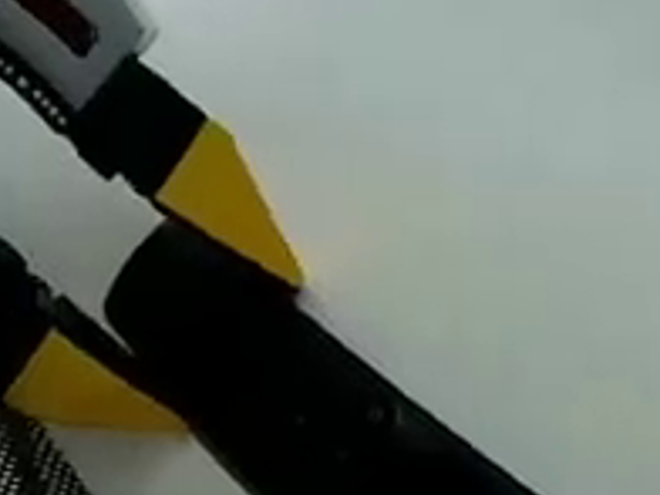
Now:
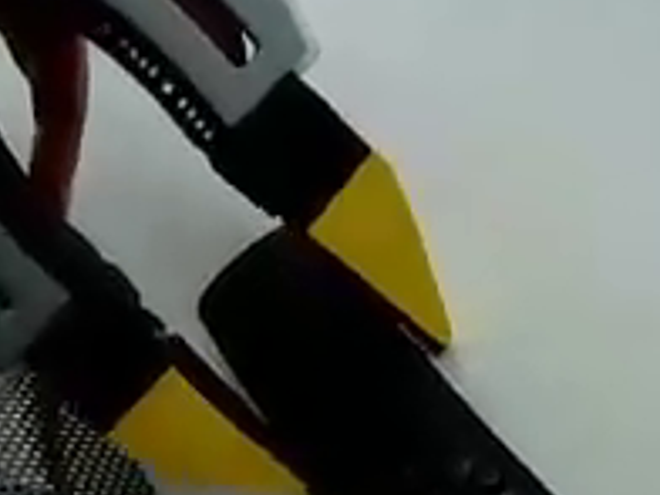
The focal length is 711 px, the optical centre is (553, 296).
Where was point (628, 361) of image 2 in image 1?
[518, 298]
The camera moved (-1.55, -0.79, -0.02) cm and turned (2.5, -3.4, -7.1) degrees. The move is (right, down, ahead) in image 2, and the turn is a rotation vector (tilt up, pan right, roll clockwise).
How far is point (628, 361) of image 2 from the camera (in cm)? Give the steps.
In image 1: (518, 298)
Lens distortion: small
Corrected for the turn = (518, 298) rotated by (-2.5, 3.4, 7.1) degrees = (558, 327)
Shift in x = 558 - 628 = -70 px
Pixels from centre = 558 - 553 = 5 px
Depth = (focal length * move right - pixels from centre * move ahead) / shift = (711 * (-1.55) - 5 * (-0.02)) / (-70) = (-1102.05 - (-0.1)) / (-70) = -1101.95 / (-70) = 15.7 cm
